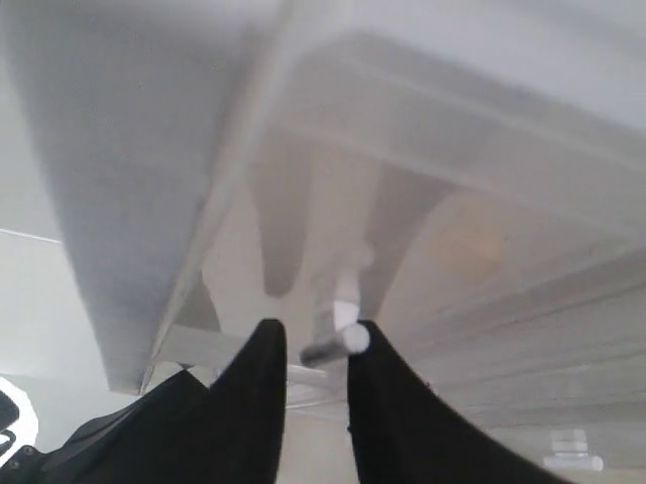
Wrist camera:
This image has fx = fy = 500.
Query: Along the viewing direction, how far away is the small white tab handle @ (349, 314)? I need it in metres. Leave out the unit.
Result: 0.109
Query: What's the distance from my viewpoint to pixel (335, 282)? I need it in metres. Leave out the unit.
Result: 0.097
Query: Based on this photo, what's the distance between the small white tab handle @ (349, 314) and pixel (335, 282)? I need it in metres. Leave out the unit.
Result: 0.015
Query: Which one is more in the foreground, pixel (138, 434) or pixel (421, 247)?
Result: pixel (421, 247)
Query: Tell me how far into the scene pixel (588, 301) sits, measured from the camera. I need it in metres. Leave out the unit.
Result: 0.090
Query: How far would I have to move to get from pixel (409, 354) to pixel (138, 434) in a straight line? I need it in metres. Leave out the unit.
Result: 0.166
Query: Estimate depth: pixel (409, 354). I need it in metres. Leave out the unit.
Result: 0.142
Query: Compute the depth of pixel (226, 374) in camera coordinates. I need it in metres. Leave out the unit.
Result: 0.089
